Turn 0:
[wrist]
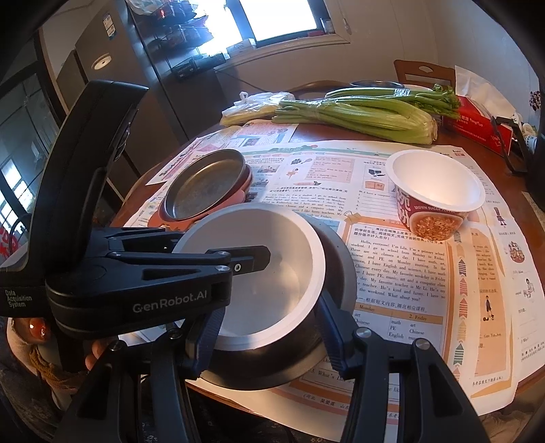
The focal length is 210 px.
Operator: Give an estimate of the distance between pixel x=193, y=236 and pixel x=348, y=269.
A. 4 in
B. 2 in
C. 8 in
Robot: A.
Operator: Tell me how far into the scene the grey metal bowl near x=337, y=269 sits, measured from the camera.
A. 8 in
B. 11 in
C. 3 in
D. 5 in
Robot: D.
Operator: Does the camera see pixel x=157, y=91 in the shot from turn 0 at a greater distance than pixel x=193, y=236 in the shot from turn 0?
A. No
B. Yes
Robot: B.
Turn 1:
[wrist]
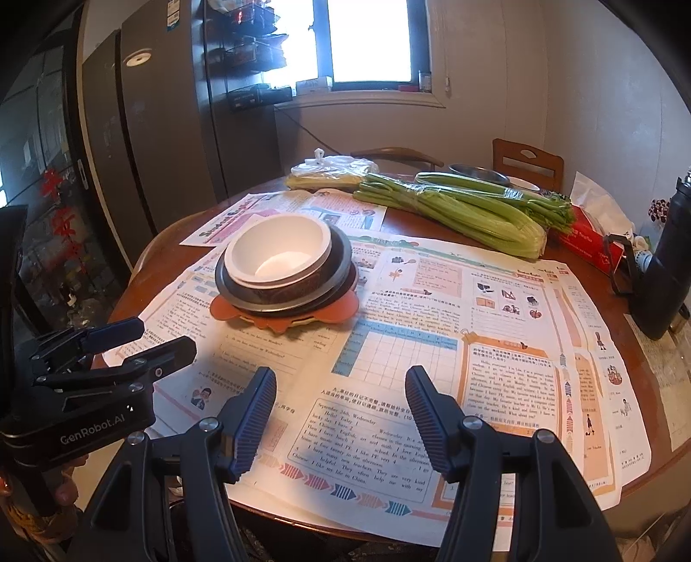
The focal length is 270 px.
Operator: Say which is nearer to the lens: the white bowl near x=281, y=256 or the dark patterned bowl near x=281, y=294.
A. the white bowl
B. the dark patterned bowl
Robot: B.
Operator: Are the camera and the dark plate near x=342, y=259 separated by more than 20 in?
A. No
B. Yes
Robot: A.
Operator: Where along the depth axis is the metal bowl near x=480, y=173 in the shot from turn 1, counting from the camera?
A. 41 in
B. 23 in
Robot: B.
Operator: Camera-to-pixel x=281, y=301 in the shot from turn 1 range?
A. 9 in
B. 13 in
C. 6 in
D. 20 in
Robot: A.
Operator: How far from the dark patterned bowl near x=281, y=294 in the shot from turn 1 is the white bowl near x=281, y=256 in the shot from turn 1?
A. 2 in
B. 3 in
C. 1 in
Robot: B.
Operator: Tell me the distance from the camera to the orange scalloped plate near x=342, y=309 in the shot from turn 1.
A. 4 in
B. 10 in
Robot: B.
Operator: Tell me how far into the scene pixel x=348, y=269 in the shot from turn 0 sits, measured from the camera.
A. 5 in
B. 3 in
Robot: A.
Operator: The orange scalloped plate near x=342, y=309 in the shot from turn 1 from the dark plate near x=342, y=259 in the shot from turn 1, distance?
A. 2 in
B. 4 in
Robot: A.
